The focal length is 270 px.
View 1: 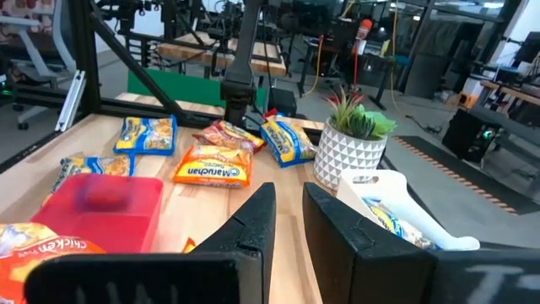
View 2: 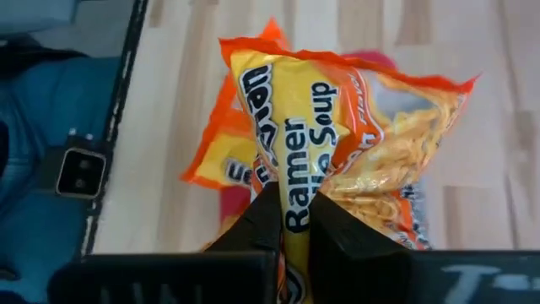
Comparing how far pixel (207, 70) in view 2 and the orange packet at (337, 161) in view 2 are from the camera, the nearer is the orange packet at (337, 161) in view 2.
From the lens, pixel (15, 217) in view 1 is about 0.38 meters away.
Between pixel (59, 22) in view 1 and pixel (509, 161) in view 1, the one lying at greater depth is pixel (509, 161) in view 1.
